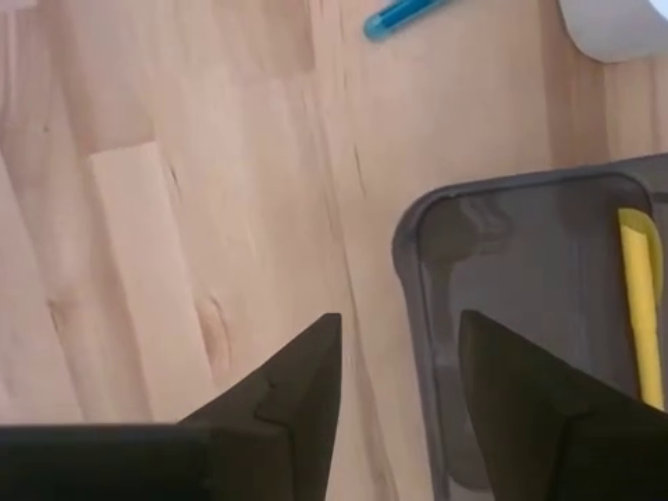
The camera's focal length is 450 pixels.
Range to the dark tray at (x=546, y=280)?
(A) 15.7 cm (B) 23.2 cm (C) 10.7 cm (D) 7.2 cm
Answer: B
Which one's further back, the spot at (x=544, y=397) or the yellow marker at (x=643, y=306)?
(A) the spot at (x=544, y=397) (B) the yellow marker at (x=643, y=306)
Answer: B
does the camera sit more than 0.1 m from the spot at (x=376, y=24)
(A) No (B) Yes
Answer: B
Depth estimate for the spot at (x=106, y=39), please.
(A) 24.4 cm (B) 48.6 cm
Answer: A
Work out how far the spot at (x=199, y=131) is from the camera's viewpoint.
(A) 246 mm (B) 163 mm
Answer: A
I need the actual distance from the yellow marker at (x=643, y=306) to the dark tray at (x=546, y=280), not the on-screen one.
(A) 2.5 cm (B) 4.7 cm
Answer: B
